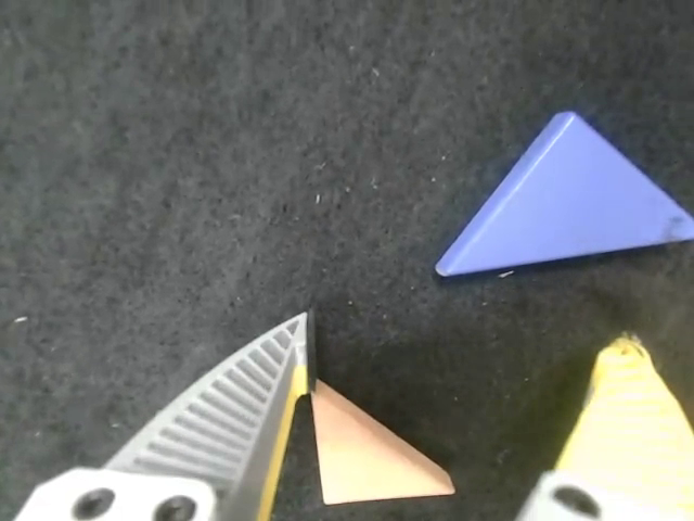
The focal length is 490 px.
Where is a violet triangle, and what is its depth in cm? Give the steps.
Location: (569, 207)
Opposite edges: (546, 124), (566, 258)
Size in the image = √((566 − 546)² + (258 − 124)²) = 135 px
Physical size ≈ 3.0 cm
Distance = focal length × physical size ÷ size in the image = 490 × 3.0 ÷ 135 = 10.9 cm
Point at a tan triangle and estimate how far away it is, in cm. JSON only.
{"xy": [369, 461], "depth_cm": 12.2}
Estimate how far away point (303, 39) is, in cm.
10.9
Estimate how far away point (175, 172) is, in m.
0.114
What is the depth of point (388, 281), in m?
0.120
